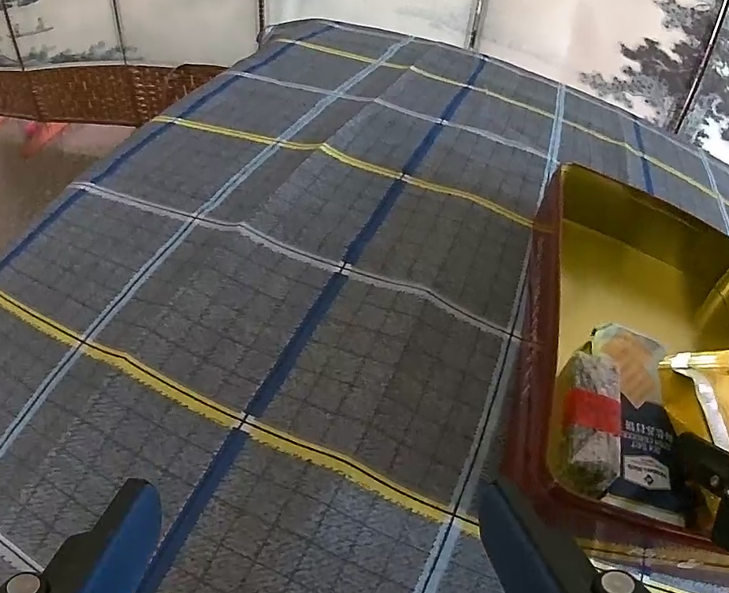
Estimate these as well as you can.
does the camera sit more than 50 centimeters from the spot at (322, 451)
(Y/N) N
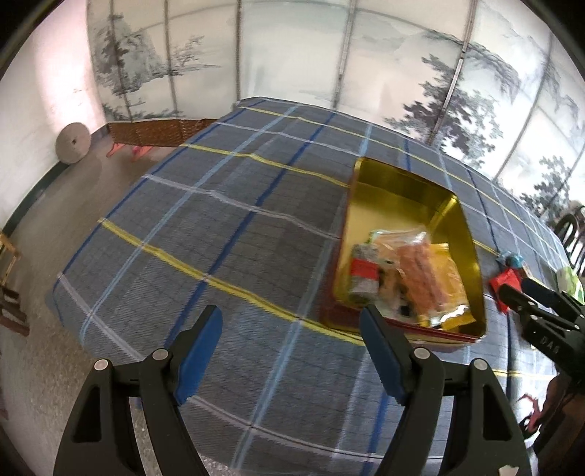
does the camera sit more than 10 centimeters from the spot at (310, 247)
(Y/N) Y
